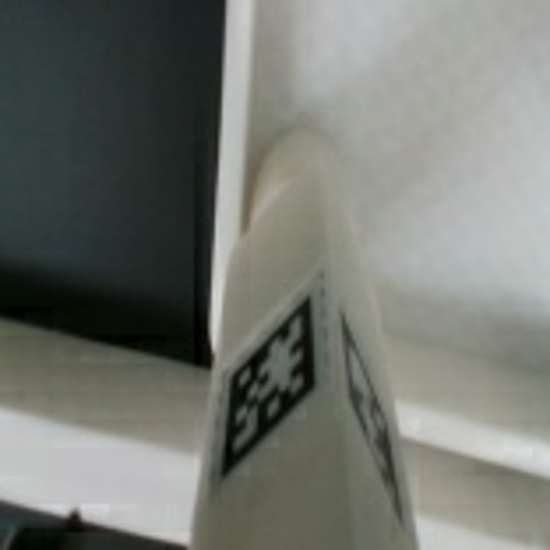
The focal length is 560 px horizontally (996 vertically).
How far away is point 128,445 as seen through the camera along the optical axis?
17.7 centimetres

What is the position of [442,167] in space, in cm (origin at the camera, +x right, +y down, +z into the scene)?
(5.3, -1.9, 17.4)

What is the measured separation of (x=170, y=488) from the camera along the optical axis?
17.9 cm

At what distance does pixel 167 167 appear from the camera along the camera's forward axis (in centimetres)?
18.0

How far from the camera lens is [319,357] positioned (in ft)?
0.32

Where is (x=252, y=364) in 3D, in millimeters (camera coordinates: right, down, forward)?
(-5, 10, 112)

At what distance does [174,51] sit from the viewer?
171 mm

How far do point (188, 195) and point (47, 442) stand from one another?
0.06 meters

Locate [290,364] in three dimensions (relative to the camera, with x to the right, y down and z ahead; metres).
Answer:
(0.003, 0.009, 0.103)

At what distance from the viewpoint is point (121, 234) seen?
18.6 cm

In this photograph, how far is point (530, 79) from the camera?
166mm

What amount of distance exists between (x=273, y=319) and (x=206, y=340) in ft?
0.27

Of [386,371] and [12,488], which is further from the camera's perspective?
[12,488]

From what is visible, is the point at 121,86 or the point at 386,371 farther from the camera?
the point at 121,86

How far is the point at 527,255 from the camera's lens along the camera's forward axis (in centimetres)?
18.0

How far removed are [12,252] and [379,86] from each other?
12.5 cm

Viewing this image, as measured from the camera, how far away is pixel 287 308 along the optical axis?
0.375ft

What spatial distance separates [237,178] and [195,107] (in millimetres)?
33

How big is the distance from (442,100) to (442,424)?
0.182 ft

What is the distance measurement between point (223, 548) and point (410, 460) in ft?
0.38

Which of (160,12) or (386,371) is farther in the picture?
(160,12)
